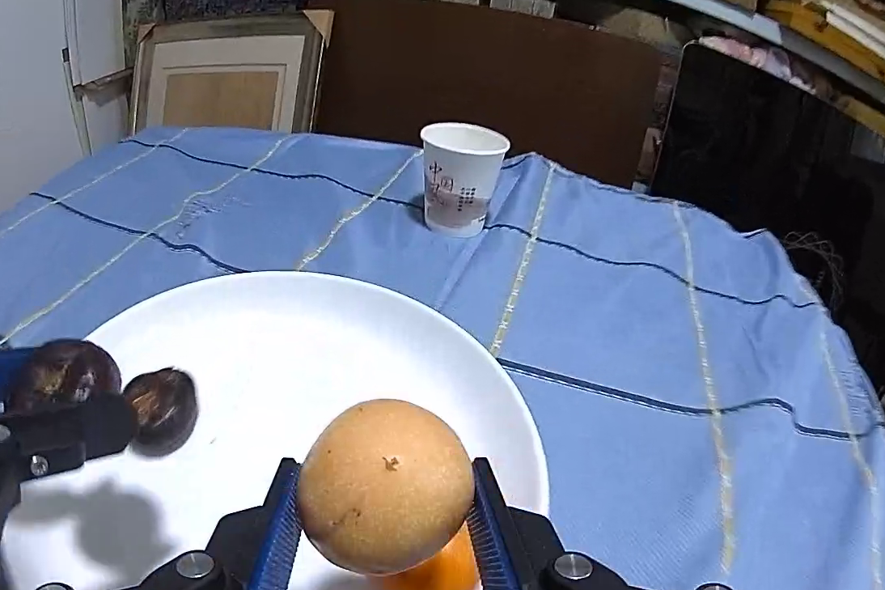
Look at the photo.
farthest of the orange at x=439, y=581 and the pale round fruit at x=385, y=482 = orange
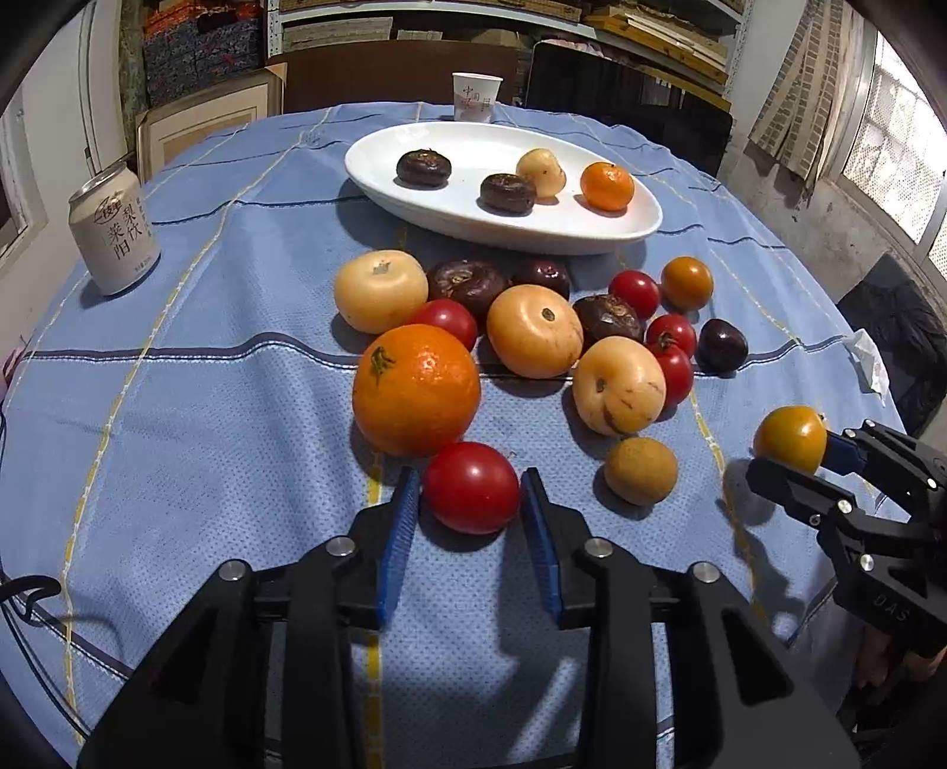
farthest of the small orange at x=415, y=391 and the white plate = white plate
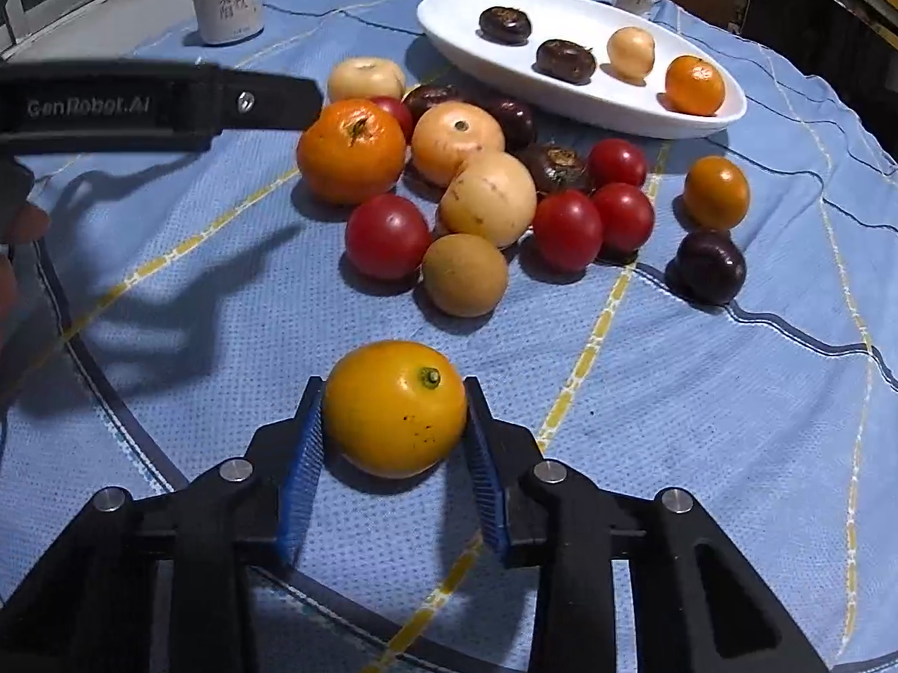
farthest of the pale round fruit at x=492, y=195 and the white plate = white plate
